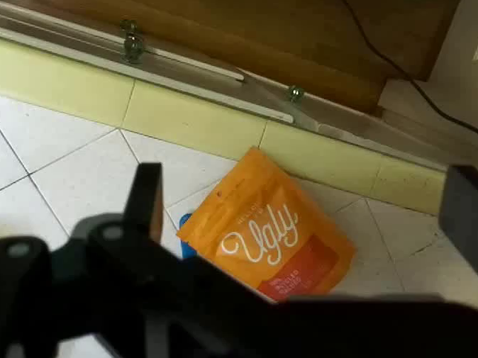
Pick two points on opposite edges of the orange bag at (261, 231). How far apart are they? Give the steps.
Real size ≈ 16.7 cm
Opposite edges: (214, 188), (328, 291)
Apparent size = sqrt((328 - 214)^2 + (291 - 188)^2) = 154 px
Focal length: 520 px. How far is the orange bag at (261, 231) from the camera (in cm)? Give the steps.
Distance = focal length * real size / apparent size = 520 * 16.7 / 154 = 56.4 cm
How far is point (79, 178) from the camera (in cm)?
57.3
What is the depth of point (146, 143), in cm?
57.6
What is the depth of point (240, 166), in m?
0.572
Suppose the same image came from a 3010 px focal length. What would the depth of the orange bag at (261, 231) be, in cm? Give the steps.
Distance = focal length * real size / apparent size = 3010 * 16.7 / 154 = 326.4 cm
